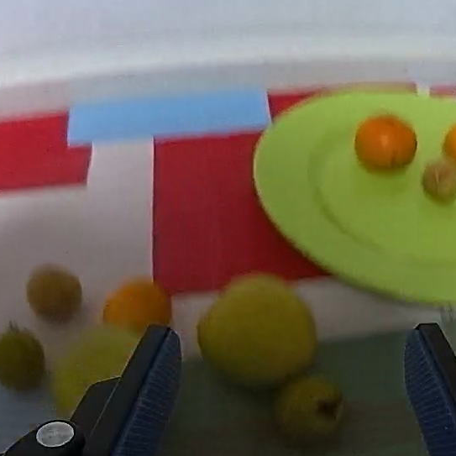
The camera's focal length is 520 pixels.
the yellow-green fruit seen at (259, 335) grip opening = 4.6 centimeters.
the green plate depth estimate = 30.6 centimeters.
the small brownish-green fruit seen at (54, 290) range from camera = 23.5 centimeters.
the yellow-green fruit seen at (259, 335) camera distance = 20.2 centimeters.
